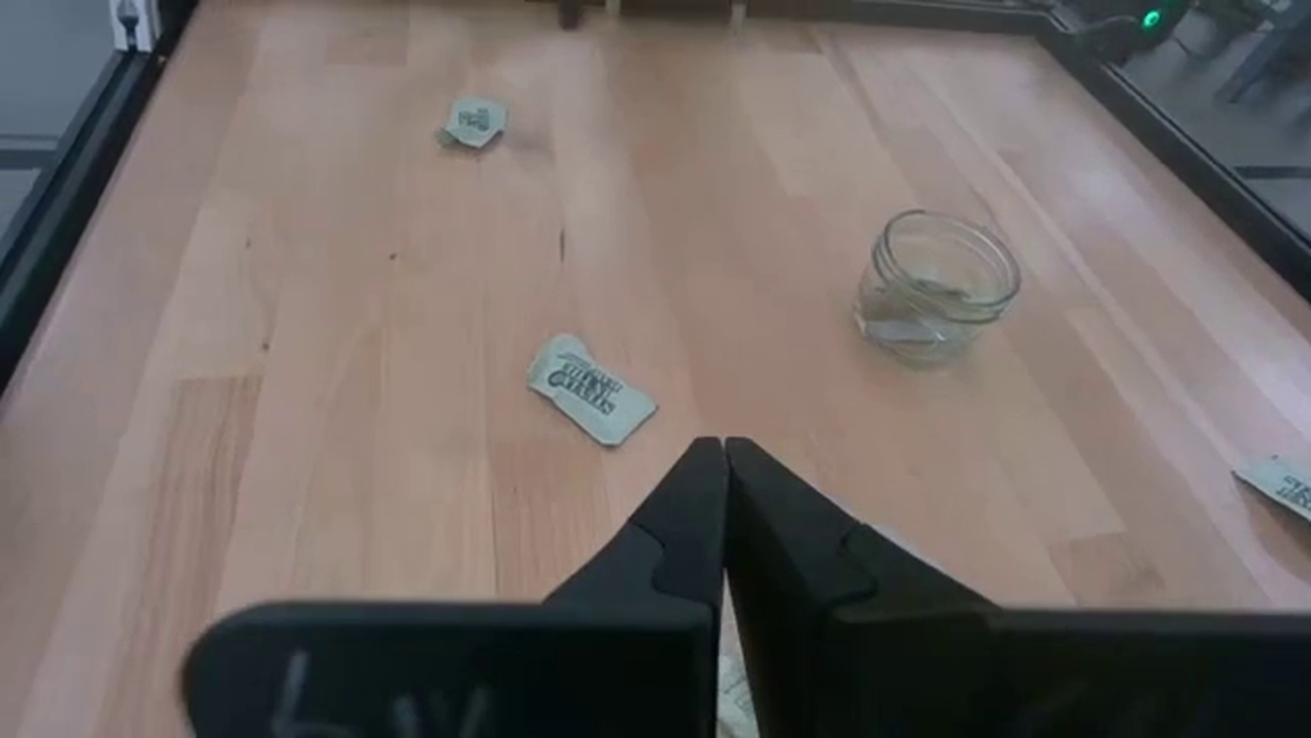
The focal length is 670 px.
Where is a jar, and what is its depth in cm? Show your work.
Position in the image: (939, 279)
Opposite edges: (901, 358), (968, 222)
Size in pixels = √((968 - 901)² + (358 - 222)²) = 152 px
Actual size ≈ 8.1 cm
Distance from the camera = focal length × actual size / size in pixels = 670 × 8.1 / 152 = 35.7 cm
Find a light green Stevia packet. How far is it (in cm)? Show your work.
Position in the image: (588, 392)
Opposite edges: (540, 350), (634, 429)
Size in pixels = √((634 - 540)² + (429 - 350)²) = 123 px
Actual size ≈ 5.9 cm
Distance from the camera = focal length × actual size / size in pixels = 670 × 5.9 / 123 = 32.1 cm
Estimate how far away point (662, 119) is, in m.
0.452
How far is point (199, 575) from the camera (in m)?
0.229
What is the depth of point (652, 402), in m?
0.304
